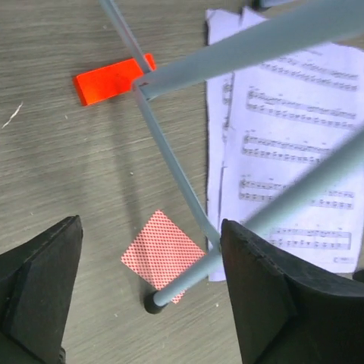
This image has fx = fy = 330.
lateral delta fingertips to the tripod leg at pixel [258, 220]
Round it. right: 0.06 meters
